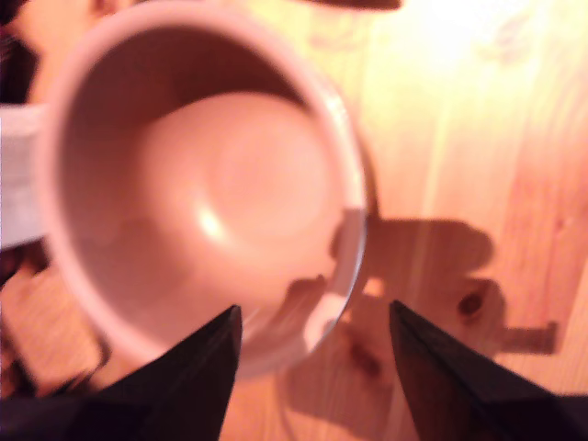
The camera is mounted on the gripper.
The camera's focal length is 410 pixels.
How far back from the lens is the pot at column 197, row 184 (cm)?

It's 24.1 centimetres away.

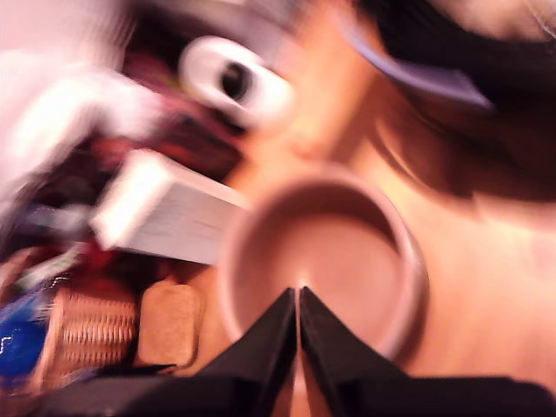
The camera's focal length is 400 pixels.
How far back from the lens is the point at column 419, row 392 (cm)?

It's 5.4 centimetres away.

